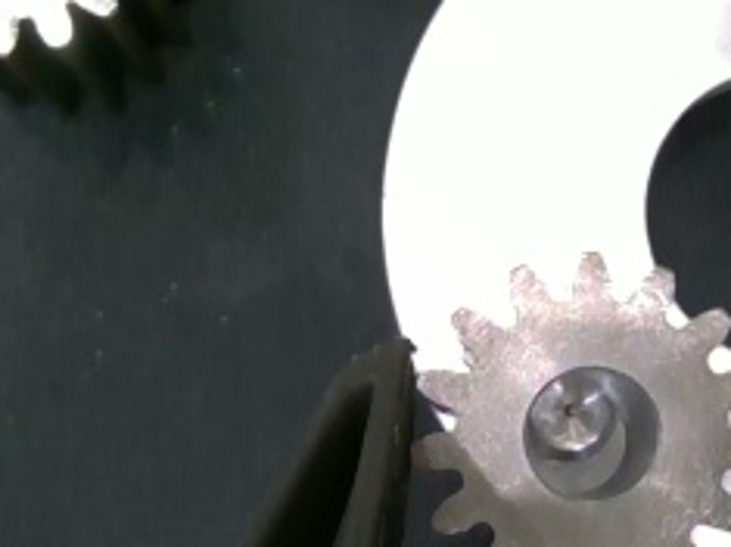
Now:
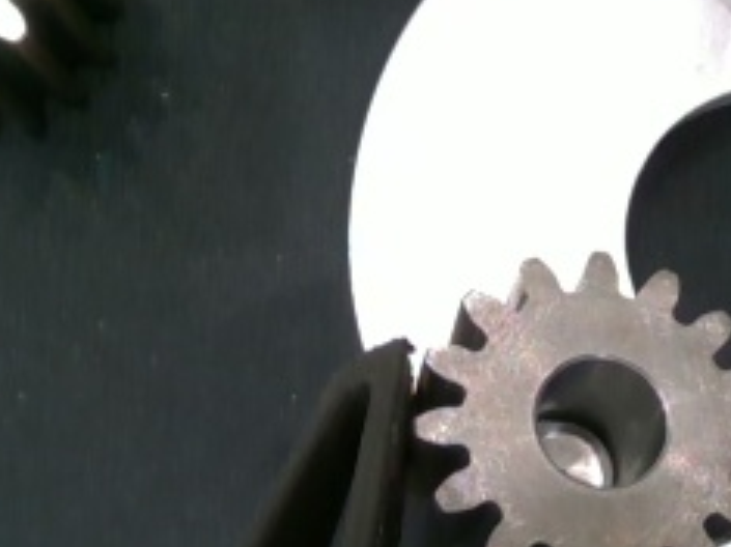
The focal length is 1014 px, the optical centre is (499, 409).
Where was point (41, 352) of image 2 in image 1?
[118, 313]
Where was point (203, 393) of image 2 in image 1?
[269, 353]
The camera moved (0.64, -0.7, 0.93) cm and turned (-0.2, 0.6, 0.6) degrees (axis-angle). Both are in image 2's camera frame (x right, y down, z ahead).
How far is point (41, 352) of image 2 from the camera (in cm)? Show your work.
Match in image 1: (118, 313)
Lens distortion: small
Corrected for the turn = (118, 313) rotated by (0.2, -0.6, -0.6) degrees = (105, 313)
Disparity in x = 105 - 41 = 64 px
Pixels from centre = 105 - 499 = -394 px
Depth = (focal length * move right - pixels from centre * move ahead) / disparity = (1014 * 0.64 - (-394) * 0.93) / 64 = (648.96 - (-366.42)) / 64 = 1015.38 / 64 = 15.9 cm
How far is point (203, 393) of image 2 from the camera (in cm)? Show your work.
Match in image 1: (269, 353)
Lens distortion: small
Corrected for the turn = (269, 353) rotated by (0.2, -0.6, -0.6) degrees = (257, 352)
Disparity in x = 257 - 203 = 54 px
Pixels from centre = 257 - 499 = -242 px
Depth = (focal length * move right - pixels from centre * move ahead) / disparity = (1014 * 0.64 - (-242) * 0.93) / 54 = (648.96 - (-225.06)) / 54 = 874.02 / 54 = 16.2 cm
